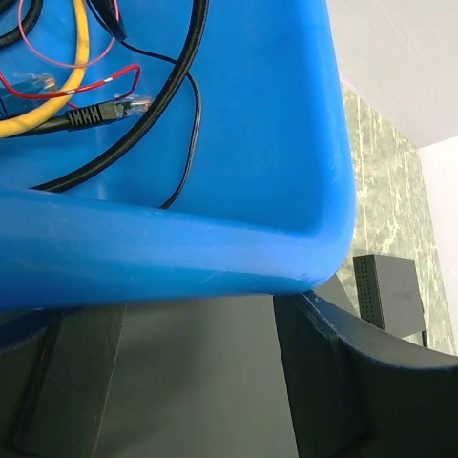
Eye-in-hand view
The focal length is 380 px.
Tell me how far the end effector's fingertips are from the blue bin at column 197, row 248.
74 millimetres
